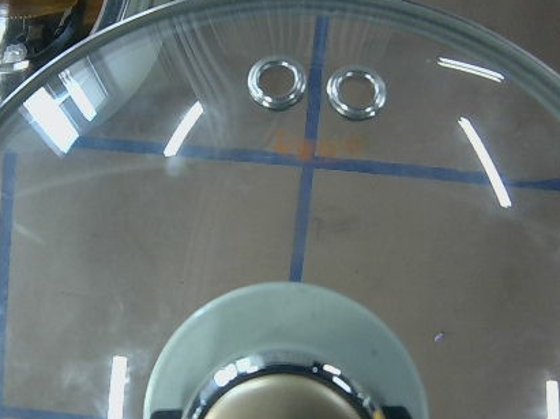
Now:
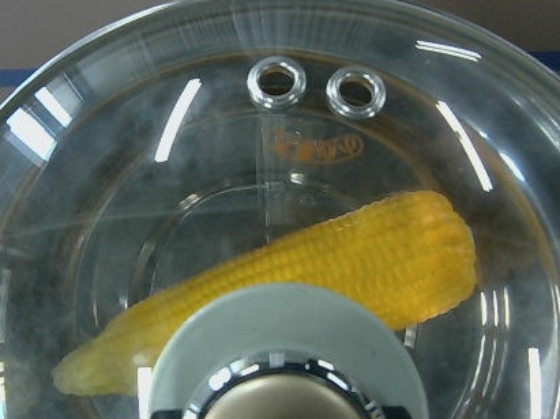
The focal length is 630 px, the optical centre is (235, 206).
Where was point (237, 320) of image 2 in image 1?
moved
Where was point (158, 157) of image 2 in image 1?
out of view
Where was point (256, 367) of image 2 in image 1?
moved
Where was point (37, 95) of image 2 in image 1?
out of view
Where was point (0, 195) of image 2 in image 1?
out of view
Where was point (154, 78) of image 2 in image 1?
out of view
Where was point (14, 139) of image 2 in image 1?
out of view
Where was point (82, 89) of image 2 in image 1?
out of view
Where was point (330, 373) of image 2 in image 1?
moved
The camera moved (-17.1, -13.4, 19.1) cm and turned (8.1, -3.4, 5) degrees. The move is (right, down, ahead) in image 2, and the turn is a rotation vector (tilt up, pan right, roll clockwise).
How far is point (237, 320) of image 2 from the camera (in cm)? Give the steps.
Same point in image 1: it moved, so can't triangulate
Estimated depth ≈ 16.2 cm
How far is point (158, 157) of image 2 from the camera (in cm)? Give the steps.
Same point in image 1: out of view, so can't triangulate
Estimated depth ≈ 23.8 cm
